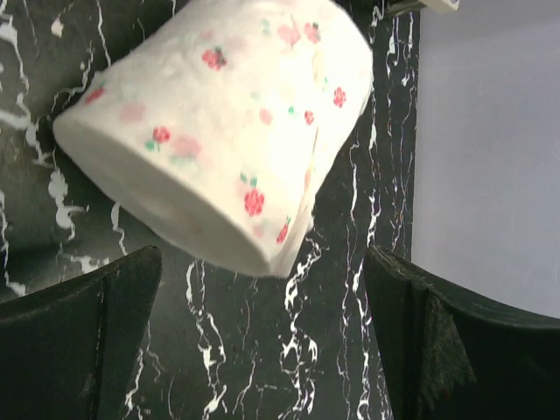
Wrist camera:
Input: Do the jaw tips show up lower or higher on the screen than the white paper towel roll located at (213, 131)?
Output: Lower.
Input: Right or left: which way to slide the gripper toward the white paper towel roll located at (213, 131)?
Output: Left.
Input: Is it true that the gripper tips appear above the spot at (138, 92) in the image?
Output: No.
